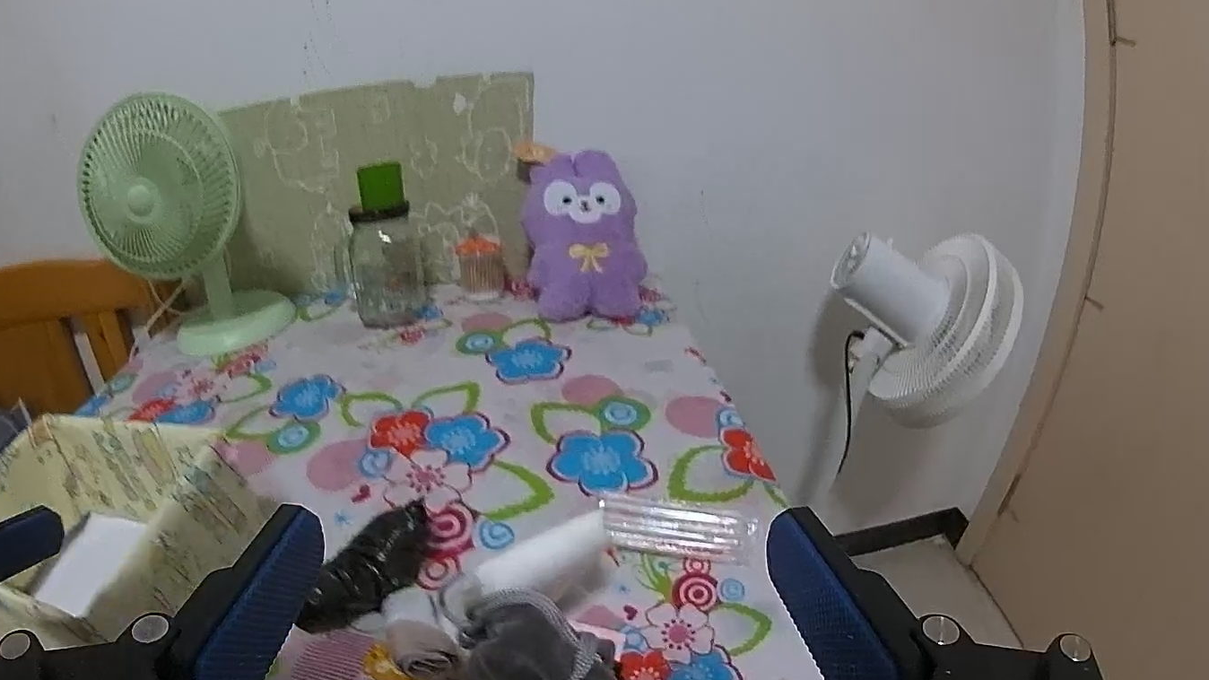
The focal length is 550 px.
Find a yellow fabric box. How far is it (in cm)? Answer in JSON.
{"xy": [126, 486], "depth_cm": 29.7}
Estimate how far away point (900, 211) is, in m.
0.734
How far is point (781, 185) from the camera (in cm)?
71.6
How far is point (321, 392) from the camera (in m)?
0.505
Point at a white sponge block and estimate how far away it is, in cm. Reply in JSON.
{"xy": [549, 556], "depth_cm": 22.6}
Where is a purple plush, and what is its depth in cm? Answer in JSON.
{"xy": [586, 234], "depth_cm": 61.5}
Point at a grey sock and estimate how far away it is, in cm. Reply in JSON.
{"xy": [540, 664], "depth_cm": 18.1}
